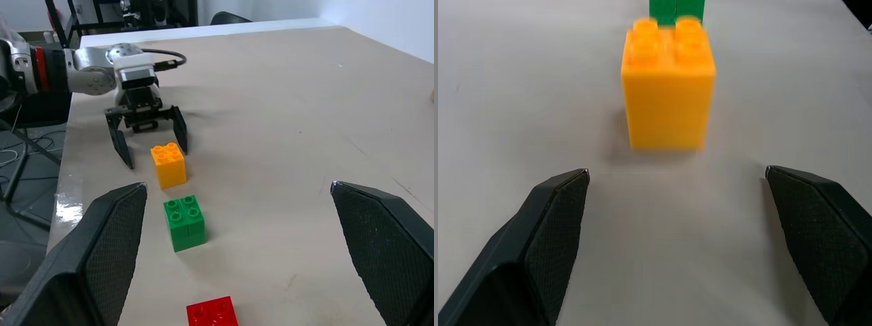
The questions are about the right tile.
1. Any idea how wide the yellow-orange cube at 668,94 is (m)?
0.031 m
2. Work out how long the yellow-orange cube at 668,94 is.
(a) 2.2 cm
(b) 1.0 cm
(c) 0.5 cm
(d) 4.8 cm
d
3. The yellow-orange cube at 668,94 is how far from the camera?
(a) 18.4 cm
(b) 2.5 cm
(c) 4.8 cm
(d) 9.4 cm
d
